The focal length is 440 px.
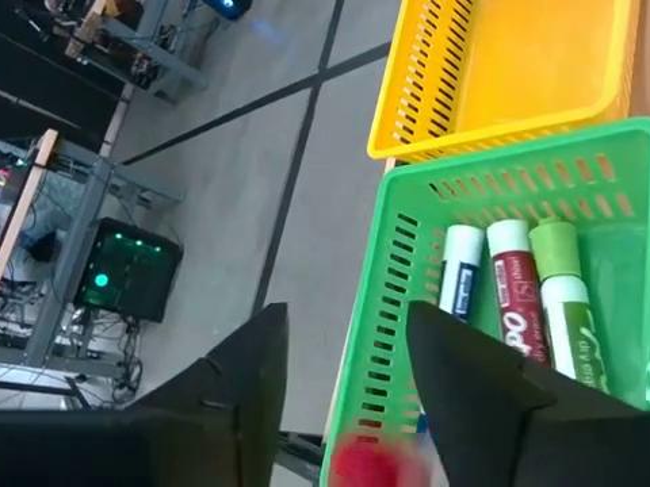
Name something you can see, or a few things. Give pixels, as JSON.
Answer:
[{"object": "blurred red marker", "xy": [370, 466]}]

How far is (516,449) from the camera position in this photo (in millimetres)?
62

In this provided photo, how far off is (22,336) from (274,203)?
1579mm

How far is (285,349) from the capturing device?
0.307 ft

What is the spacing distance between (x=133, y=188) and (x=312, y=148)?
5.510ft

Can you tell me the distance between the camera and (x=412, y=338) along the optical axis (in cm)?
10.3

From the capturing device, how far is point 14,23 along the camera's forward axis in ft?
11.27

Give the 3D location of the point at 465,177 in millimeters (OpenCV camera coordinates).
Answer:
(62, -29, 195)

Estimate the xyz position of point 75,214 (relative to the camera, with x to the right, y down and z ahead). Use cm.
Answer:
(-140.9, -16.4, 241.7)

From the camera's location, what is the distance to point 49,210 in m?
2.55

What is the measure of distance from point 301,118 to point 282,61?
0.58 metres

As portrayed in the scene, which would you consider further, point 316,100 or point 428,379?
point 316,100

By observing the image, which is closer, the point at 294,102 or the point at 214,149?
the point at 294,102

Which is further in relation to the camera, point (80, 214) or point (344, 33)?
point (80, 214)

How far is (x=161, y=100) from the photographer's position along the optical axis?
154.24 inches

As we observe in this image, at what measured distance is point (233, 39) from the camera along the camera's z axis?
10.454ft

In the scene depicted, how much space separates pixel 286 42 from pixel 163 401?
9.053 feet

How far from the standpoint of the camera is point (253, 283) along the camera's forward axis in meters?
1.94
